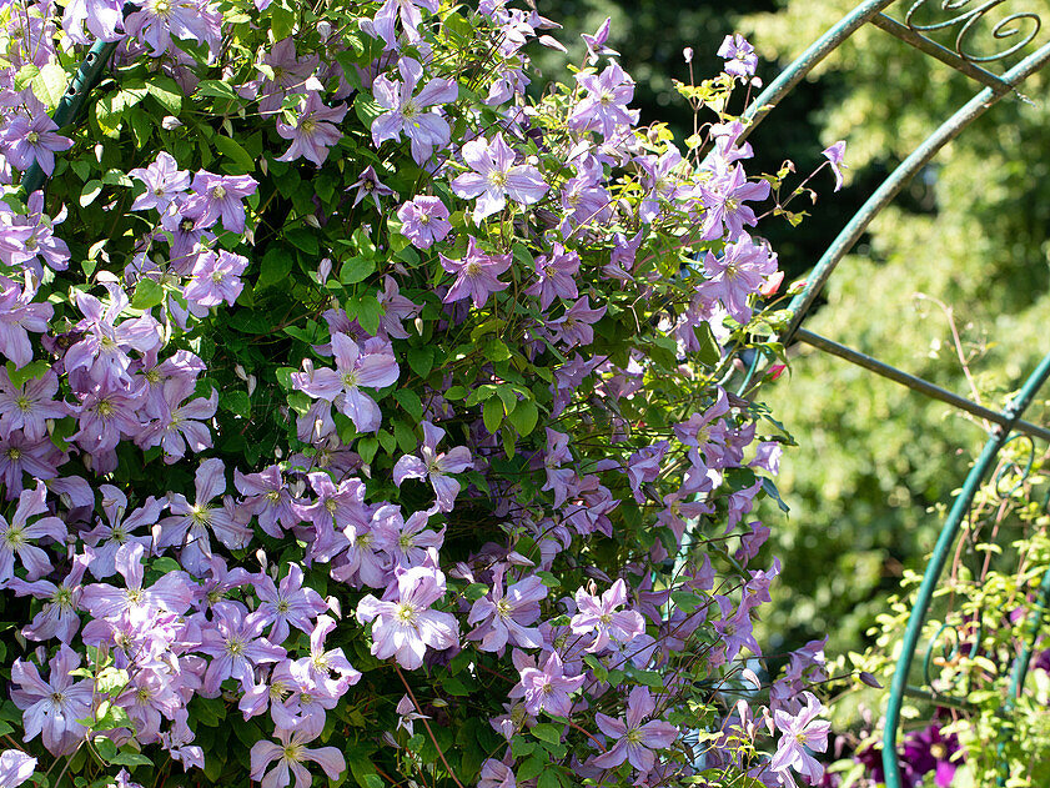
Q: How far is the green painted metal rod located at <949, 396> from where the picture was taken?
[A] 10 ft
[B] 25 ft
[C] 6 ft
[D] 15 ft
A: A
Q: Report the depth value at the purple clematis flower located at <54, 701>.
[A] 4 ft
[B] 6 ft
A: B
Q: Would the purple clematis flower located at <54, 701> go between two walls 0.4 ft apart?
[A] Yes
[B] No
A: A
